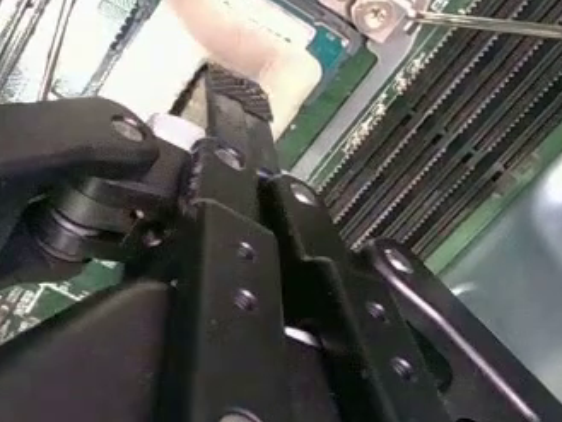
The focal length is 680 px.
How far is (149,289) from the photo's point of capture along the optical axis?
0.292ft

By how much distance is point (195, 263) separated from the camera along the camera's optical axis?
0.09 metres

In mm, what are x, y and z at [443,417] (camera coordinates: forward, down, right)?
(90, 25, 20)

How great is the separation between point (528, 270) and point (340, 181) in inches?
2.07

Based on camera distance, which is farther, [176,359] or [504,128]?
[504,128]

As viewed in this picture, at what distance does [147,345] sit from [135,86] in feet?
0.32

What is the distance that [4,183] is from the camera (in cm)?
8.8

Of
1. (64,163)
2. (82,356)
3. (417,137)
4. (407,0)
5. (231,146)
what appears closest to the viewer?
(82,356)

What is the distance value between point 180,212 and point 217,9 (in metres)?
0.07

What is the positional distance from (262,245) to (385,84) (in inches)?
3.46

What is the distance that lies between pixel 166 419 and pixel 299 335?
0.04m

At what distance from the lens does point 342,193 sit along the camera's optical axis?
192mm

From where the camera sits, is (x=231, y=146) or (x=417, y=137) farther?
(x=417, y=137)

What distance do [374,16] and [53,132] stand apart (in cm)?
9.0

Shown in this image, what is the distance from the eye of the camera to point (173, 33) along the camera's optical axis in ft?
0.51

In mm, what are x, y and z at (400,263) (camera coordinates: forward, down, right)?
(127, 9, 21)

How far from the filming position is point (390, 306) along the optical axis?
0.356 feet

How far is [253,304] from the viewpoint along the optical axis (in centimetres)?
8.8

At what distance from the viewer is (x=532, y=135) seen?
186mm

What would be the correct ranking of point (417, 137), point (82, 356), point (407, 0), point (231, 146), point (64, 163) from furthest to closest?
point (417, 137)
point (407, 0)
point (231, 146)
point (64, 163)
point (82, 356)

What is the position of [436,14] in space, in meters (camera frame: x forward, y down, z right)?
(0.165, -0.047, 0.037)

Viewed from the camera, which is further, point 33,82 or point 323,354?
point 33,82

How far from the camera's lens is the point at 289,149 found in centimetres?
18.2
